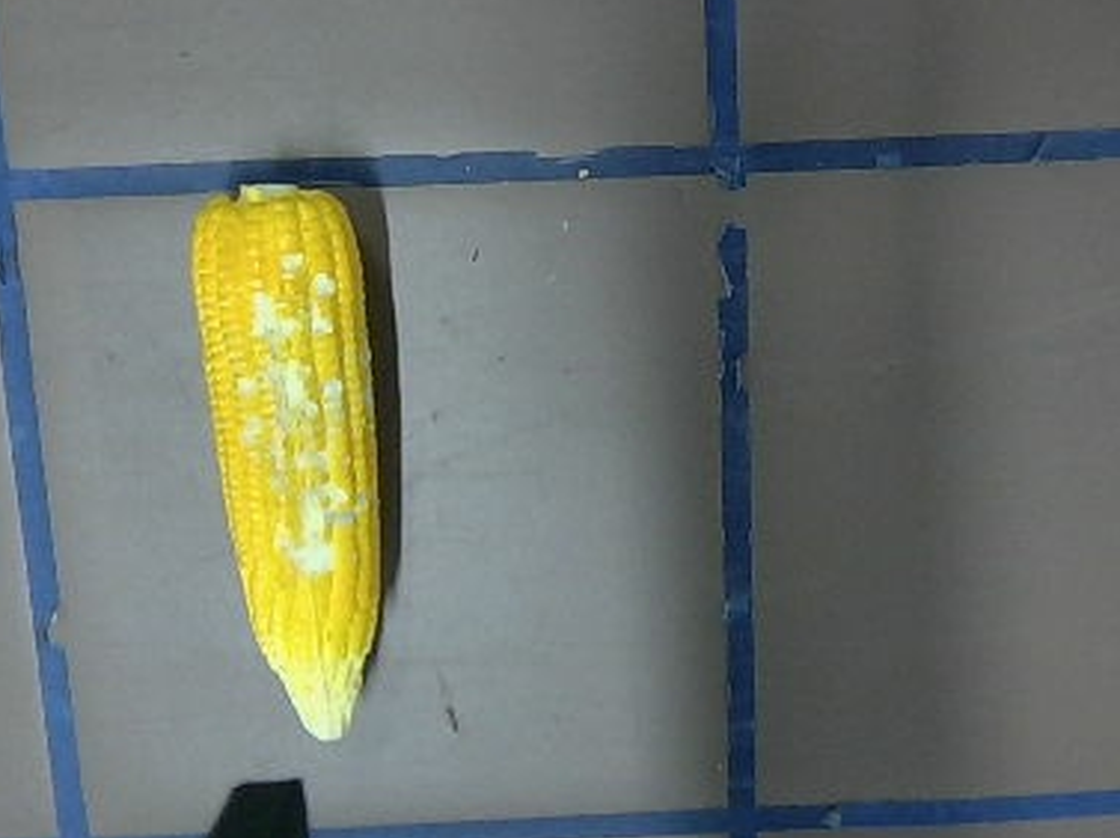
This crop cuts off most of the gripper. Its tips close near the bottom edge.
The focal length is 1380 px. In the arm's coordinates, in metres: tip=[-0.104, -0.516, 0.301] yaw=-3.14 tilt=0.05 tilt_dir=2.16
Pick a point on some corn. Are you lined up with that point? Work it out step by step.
Corn: at (277, 251)
Where the gripper would land: (627, 344)
Gap right in the image ~ -0.104 m
Gap up in the image ~ 0.040 m
Image right, in the arm's axes = (cos(yaw), sin(yaw)) = (cos(-3.14), sin(-3.14)) = (-1.000, -0.002)
Image up, in the arm's axes = (-sin(yaw), cos(yaw)) = (0.002, -1.000)
Move = gap right * image right + gap up * image up = -0.104 * (-1.000, -0.002) + 0.040 * (0.002, -1.000) = (0.104, -0.040) m
New position = tip + move = (-0.104, -0.516) + (0.104, -0.040) = (0.000, -0.556) m
Length of the move = sqrt(0.104**2 + (-0.040)**2) = 0.111 m
Lined up (within 0.02 m)? 0.111 >= 0.02, so no
